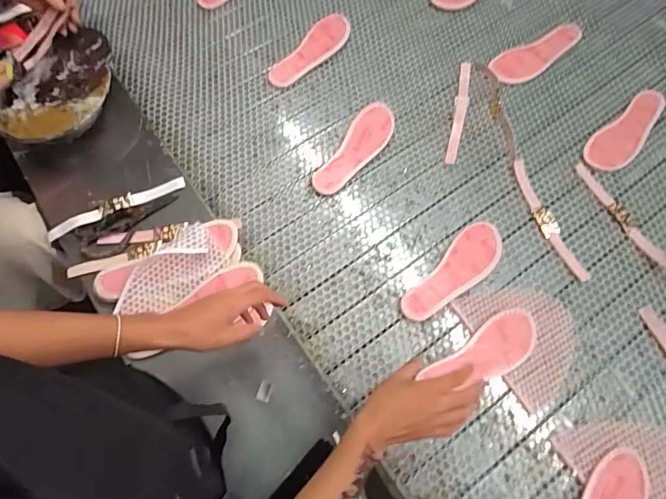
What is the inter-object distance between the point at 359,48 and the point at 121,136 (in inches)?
21.25

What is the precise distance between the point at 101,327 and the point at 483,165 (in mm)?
704

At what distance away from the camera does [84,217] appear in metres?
0.75

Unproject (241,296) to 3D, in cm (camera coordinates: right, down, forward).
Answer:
(-11.6, 5.9, 53.2)

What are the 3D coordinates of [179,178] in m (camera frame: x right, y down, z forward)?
(-0.283, -0.132, 0.774)

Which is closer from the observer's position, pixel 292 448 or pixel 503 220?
pixel 292 448

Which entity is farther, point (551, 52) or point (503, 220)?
point (551, 52)

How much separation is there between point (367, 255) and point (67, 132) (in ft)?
1.92

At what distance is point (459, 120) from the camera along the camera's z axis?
853 millimetres

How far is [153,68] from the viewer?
2.955ft

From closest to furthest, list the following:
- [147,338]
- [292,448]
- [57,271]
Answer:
[147,338]
[292,448]
[57,271]

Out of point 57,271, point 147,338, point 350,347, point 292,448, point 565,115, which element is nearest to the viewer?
point 147,338

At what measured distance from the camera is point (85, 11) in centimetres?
95.8

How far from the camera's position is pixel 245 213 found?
78.3 cm

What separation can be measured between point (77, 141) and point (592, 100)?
41.30 inches

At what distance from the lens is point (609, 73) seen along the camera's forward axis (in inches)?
35.10

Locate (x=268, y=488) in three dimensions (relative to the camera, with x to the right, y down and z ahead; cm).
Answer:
(-9.0, 33.6, 58.9)

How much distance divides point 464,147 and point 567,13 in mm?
431

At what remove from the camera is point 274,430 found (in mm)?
631

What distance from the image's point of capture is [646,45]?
91.0cm

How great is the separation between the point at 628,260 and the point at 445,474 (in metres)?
0.49

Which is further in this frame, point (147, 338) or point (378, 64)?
point (378, 64)

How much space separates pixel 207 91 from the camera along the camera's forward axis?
0.88 metres
